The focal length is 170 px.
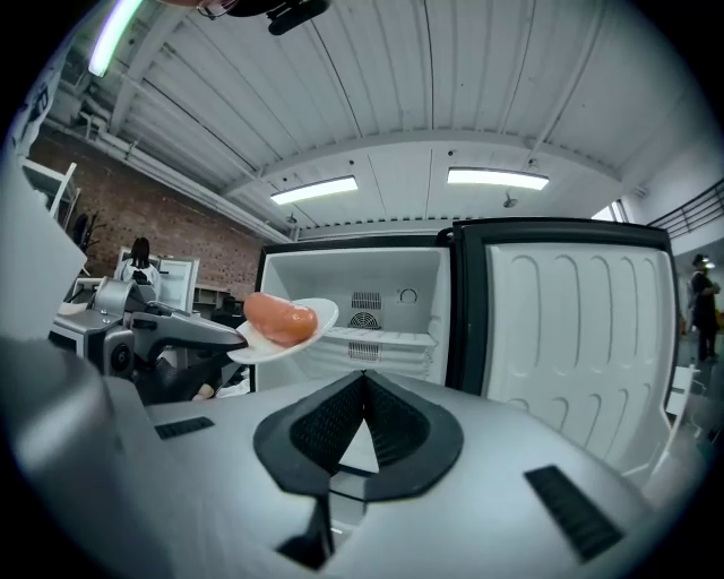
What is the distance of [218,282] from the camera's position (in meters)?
2.33

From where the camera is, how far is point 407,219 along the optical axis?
3.11 metres

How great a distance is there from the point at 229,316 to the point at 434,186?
3.02 meters

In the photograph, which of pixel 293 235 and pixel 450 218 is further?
pixel 293 235

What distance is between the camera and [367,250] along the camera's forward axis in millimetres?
290

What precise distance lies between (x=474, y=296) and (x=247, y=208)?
376.2cm

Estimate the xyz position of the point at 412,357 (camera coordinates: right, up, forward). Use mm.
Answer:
(130, -186, 430)

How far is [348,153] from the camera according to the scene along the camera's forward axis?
145.9cm

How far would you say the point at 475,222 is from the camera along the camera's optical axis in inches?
7.79

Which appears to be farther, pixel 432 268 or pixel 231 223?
pixel 231 223

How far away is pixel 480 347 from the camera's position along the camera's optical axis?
170 millimetres

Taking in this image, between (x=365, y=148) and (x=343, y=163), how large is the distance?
0.53 metres

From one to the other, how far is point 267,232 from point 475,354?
3662mm

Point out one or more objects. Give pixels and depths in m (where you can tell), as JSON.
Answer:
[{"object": "fridge door", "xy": [577, 329]}, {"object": "shelf", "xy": [363, 334]}, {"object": "plate", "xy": [326, 316]}, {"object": "sausage", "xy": [281, 317], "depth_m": 0.139}]

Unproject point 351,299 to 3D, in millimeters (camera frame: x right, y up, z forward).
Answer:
(-36, -31, 501)

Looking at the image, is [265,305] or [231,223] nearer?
[265,305]

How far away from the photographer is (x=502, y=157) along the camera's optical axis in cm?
129.9

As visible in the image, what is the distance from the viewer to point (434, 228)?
297.0cm
